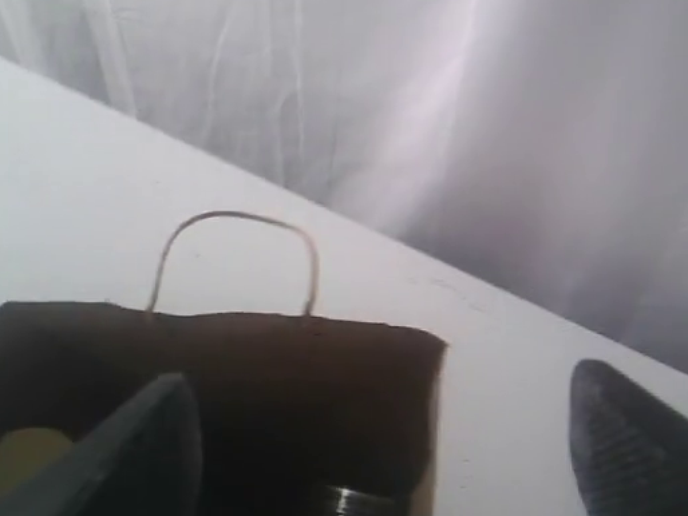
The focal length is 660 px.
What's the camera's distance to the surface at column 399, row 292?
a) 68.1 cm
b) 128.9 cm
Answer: a
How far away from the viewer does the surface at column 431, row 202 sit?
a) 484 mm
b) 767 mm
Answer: b
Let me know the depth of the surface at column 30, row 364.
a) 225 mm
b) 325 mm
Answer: b
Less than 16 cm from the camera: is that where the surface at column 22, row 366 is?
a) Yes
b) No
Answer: b
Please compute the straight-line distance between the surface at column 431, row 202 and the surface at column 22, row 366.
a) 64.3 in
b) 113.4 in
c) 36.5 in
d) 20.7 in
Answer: d
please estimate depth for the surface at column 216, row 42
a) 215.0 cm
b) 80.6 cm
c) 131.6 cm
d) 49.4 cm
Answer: b
